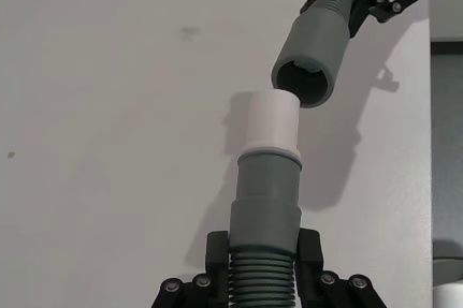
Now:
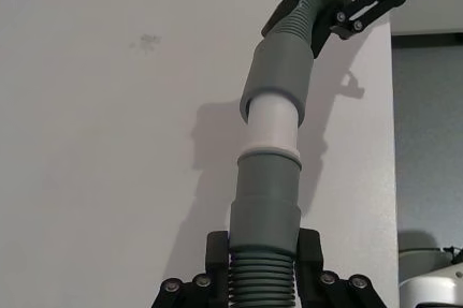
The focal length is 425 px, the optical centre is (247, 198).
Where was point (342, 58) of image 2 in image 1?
[378, 53]
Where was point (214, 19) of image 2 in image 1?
[252, 14]
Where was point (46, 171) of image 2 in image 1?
[88, 154]
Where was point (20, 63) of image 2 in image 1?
[66, 53]
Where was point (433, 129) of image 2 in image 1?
out of view
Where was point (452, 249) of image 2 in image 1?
out of view
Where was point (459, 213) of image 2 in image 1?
out of view
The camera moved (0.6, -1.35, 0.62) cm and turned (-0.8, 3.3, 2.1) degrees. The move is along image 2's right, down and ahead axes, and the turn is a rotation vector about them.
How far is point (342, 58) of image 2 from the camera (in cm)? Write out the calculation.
Same point in image 1: (378, 53)
Lens distortion: small
Corrected for the turn = (378, 53) rotated by (0.8, -3.3, -2.1) degrees = (347, 44)
Shift in y = 44 − 58 = -14 px
Pixels from centre = 44 − 198 = -154 px
Depth = (focal length × move down − pixels from centre × move ahead) ÷ shift = (425 × (-1.35) − (-154) × 0.62) ÷ (-14) = (-573.75 − (-95.48)) ÷ (-14) = -478.27 ÷ (-14) = 34.2 cm
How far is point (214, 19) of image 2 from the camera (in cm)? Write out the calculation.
Same point in image 1: (252, 14)
Lens distortion: small
Corrected for the turn = (252, 14) rotated by (0.8, -3.3, -2.1) degrees = (221, 7)
Shift in y = 7 − 19 = -12 px
Pixels from centre = 7 − 198 = -191 px
Depth = (focal length × move down − pixels from centre × move ahead) ÷ shift = (425 × (-1.35) − (-191) × 0.62) ÷ (-12) = (-573.75 − (-118.42)) ÷ (-12) = -455.33 ÷ (-12) = 37.9 cm
